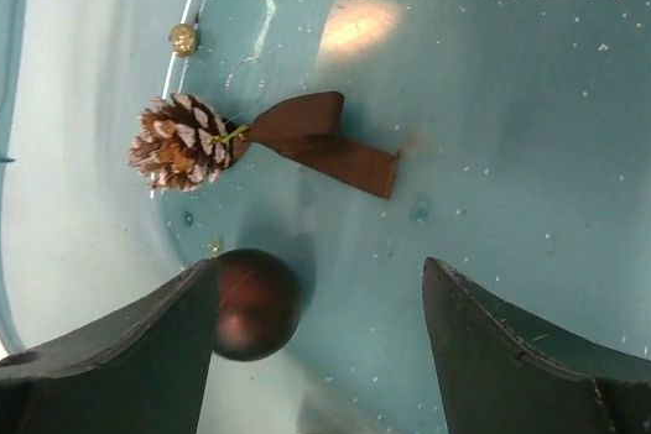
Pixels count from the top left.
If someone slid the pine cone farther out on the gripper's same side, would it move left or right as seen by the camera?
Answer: left
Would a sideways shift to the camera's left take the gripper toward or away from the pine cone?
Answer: toward
